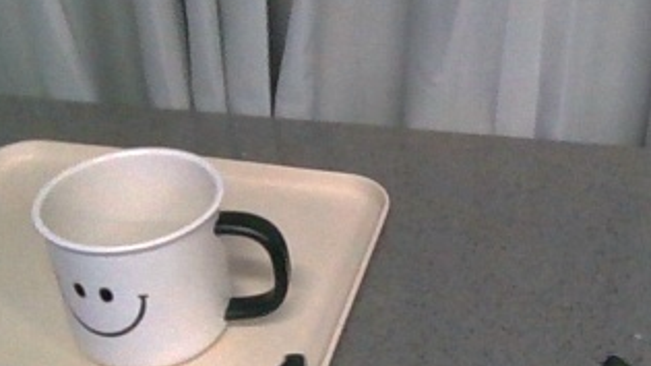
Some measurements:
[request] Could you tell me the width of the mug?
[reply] 101 millimeters
